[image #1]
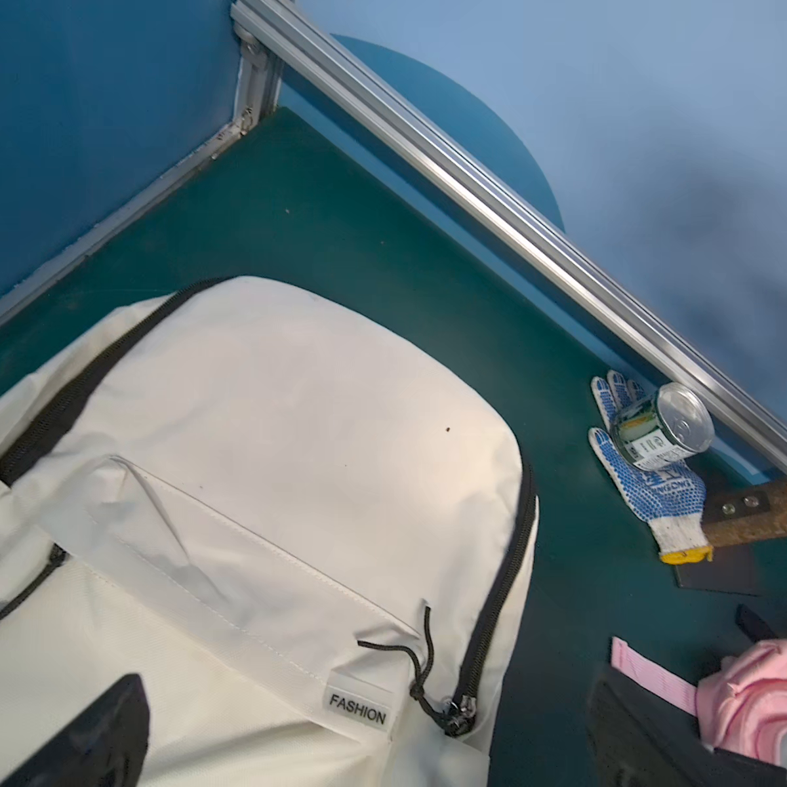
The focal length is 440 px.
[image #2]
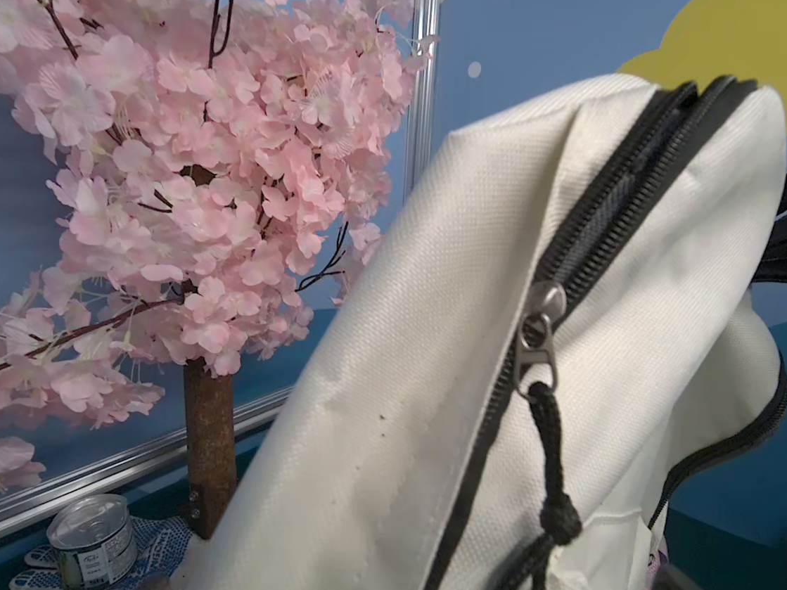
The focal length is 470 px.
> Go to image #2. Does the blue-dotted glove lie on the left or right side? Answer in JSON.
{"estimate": "left"}
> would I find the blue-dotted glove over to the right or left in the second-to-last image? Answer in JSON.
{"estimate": "right"}
